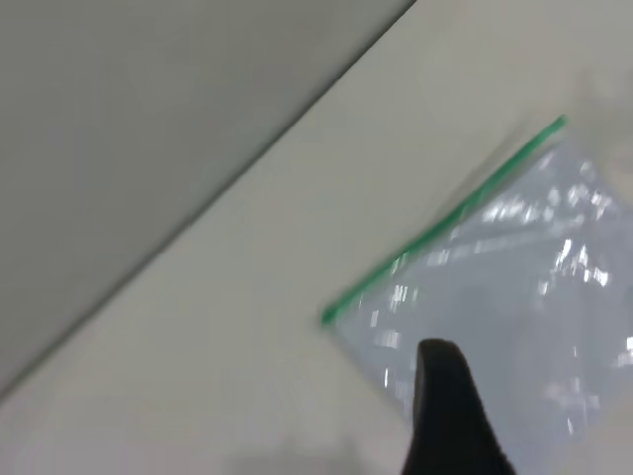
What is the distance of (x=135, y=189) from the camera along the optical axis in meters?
0.486

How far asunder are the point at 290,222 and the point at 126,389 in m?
0.222

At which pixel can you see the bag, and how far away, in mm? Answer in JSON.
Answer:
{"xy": [514, 296], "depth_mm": 564}

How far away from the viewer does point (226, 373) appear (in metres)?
0.564

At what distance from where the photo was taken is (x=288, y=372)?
1.850 ft

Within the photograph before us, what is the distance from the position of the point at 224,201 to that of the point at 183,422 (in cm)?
21.8

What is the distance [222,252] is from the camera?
0.606 m

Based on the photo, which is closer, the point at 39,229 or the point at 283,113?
the point at 39,229

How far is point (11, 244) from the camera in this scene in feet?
1.366

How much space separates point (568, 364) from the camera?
541 mm

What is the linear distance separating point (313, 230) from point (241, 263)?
7.9 cm

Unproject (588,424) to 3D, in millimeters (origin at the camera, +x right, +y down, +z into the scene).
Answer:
(228, 154, 526)

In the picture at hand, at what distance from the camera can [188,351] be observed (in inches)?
22.50

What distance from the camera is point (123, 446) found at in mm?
543

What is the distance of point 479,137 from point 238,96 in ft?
0.866

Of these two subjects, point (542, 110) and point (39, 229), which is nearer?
point (39, 229)

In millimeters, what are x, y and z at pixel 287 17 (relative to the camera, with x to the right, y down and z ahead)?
(-29, -181, 485)
